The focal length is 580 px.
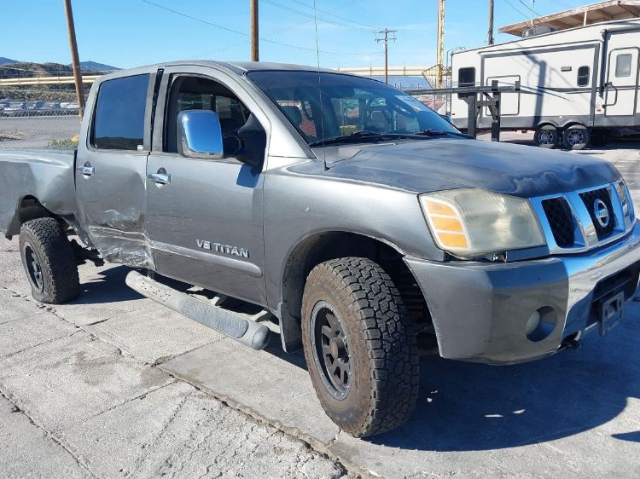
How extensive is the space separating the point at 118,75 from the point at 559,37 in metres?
15.0

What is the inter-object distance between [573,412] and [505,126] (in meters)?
16.4

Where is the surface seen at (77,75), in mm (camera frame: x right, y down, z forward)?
(-8133, -5504, 19551)

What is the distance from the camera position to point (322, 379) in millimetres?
2987

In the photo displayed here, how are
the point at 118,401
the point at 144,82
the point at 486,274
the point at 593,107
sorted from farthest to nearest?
1. the point at 593,107
2. the point at 144,82
3. the point at 118,401
4. the point at 486,274

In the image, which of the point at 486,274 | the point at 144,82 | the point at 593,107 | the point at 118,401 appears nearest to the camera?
the point at 486,274

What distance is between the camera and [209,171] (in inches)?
135

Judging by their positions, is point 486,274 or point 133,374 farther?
point 133,374

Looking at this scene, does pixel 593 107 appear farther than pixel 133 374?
Yes

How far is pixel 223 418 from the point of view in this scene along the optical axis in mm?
3119

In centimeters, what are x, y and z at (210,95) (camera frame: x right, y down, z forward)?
(-75, -99, 397)

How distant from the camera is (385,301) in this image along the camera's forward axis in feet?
8.54

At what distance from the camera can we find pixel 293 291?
3.15m

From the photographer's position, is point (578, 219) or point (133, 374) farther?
point (133, 374)

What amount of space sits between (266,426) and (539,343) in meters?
1.44

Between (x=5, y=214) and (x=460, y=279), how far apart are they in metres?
4.75

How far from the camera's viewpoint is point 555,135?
56.7ft

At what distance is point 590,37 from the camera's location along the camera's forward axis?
15.5 m

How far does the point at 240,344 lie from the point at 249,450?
1.38 metres

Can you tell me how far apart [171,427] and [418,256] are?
1630mm

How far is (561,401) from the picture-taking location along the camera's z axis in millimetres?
3167

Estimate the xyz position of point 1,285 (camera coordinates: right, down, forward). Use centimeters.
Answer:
(-323, 47, 590)

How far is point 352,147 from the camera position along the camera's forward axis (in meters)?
3.18
